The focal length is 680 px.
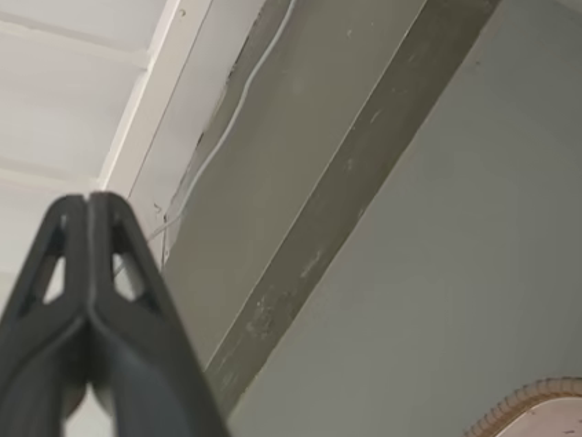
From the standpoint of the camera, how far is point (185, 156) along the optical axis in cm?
108.2

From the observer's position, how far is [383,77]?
2.285ft

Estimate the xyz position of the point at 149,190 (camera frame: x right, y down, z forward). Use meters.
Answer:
(-0.220, -0.043, 1.089)

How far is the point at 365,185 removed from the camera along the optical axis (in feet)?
2.532

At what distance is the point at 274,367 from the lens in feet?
2.928

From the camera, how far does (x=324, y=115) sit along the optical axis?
2.510 ft

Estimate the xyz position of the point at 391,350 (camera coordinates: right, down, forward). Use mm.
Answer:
(91, 126, 726)

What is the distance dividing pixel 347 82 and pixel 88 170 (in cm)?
49.9

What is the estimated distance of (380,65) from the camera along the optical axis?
2.289 ft

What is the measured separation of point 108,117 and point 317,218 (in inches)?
16.35

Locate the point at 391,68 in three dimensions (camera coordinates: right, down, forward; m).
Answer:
(0.093, -0.144, 0.693)

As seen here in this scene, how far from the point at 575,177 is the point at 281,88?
36.2cm

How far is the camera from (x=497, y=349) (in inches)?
24.66

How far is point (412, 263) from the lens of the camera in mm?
722

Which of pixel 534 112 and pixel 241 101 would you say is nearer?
pixel 534 112

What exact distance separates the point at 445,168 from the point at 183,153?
483mm

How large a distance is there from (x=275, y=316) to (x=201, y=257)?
0.158m

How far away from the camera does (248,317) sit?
2.803 ft

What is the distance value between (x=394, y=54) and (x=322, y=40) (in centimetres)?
13.1
